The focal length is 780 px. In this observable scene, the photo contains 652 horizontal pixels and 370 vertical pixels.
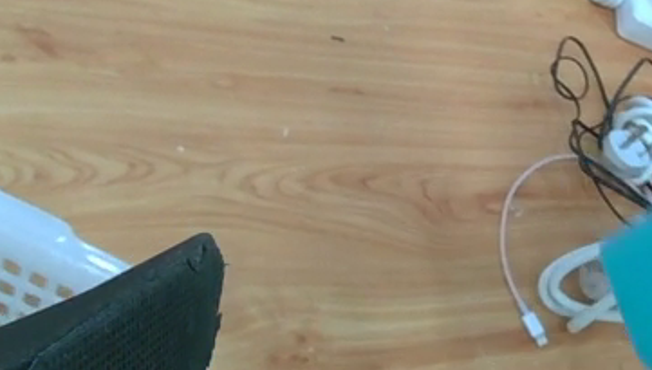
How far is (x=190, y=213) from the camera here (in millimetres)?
442

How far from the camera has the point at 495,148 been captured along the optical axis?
1.753 feet

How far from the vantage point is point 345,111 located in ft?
1.670

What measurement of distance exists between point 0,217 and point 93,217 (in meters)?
0.126

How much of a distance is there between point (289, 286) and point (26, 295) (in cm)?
15.6

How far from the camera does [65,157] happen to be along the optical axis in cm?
43.5

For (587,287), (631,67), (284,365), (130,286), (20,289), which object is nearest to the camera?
(130,286)

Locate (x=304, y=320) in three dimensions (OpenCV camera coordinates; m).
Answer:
(-0.010, 0.073, 0.432)

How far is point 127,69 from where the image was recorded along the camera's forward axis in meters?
0.471

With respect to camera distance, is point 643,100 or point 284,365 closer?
point 284,365

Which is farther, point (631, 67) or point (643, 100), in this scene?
point (631, 67)

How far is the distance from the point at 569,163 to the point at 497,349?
0.165 metres

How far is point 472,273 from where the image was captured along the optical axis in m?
0.480

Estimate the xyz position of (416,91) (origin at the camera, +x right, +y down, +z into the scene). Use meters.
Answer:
(0.064, -0.065, 0.537)

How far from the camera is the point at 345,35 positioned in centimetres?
53.9

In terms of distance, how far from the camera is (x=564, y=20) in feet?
2.062

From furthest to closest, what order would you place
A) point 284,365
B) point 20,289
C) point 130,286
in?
1. point 284,365
2. point 20,289
3. point 130,286

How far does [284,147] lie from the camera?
481 millimetres

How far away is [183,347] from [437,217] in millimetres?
370

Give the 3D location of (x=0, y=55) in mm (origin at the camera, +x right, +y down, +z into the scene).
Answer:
(-173, -71, 451)

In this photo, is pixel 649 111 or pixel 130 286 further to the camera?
pixel 649 111

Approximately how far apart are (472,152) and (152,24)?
0.723 feet

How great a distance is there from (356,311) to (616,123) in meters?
0.253
